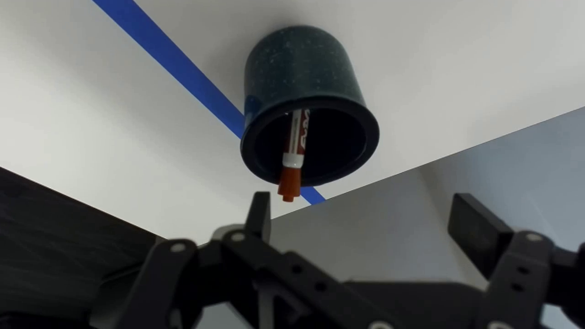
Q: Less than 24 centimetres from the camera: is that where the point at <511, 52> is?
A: no
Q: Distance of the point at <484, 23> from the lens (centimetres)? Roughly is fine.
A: 28 centimetres
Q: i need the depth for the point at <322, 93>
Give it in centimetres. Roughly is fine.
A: 22 centimetres
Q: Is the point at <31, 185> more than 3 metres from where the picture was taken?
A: no
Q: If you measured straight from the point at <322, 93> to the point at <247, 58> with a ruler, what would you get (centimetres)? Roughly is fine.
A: 10 centimetres
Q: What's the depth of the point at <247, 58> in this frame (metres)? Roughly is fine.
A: 0.28 metres
